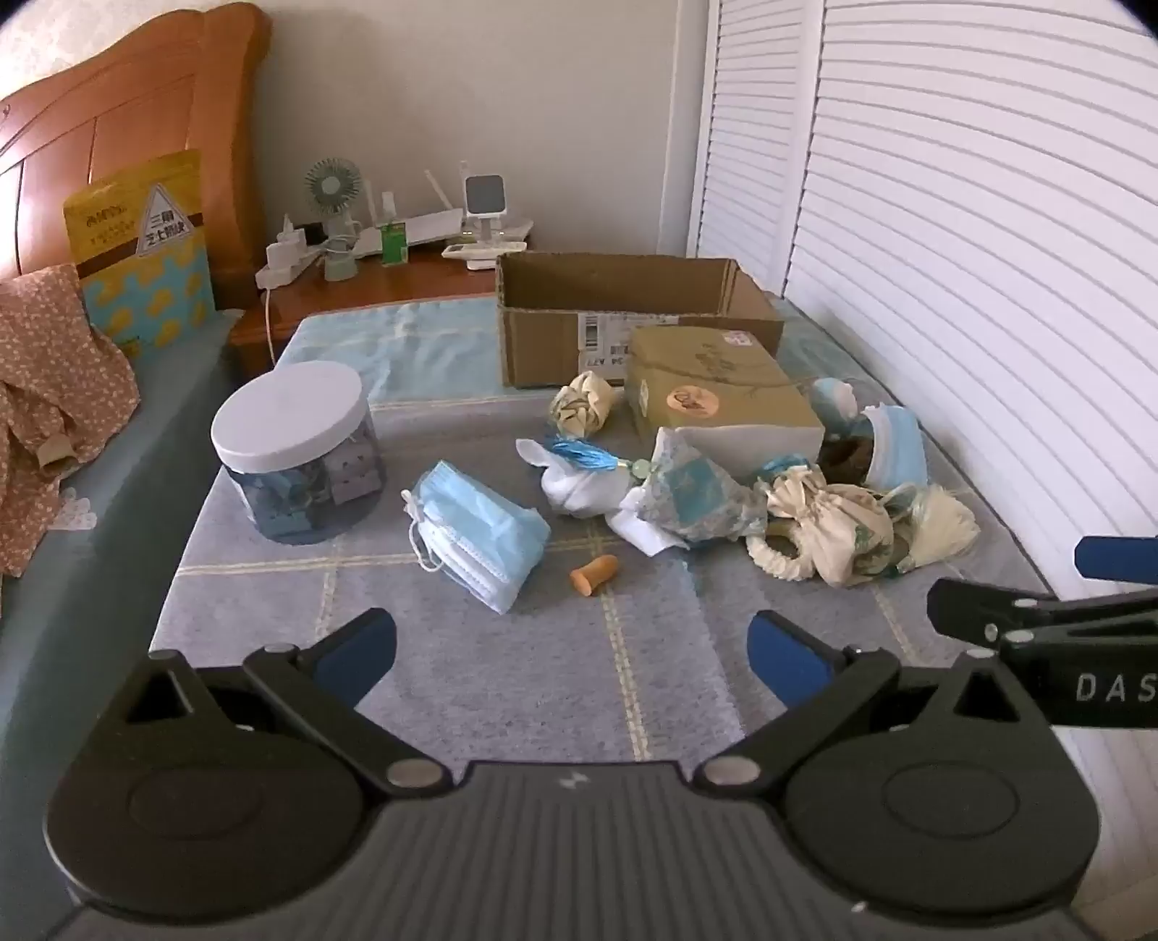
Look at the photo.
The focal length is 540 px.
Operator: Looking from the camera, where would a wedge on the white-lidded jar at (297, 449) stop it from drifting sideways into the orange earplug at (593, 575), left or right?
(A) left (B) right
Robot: B
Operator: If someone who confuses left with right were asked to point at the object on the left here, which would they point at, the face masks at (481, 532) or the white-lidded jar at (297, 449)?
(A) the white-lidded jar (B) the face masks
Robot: B
